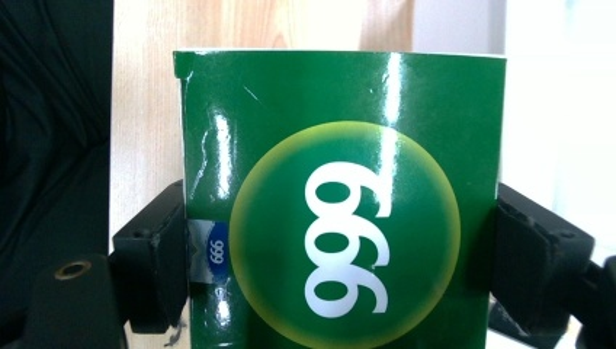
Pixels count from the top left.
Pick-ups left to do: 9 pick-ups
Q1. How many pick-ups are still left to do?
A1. There are 9 pick-ups left to do.

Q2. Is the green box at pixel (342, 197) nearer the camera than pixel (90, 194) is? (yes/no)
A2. Yes.

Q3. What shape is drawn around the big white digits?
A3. A circle with a yellowish-green edge is drawn around them.

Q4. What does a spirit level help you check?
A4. Whether a surface is level

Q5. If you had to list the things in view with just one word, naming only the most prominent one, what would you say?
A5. Box

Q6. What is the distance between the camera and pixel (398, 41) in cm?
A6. About 26.7 cm.

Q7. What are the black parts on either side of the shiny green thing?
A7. They are the jaws of a gripper.

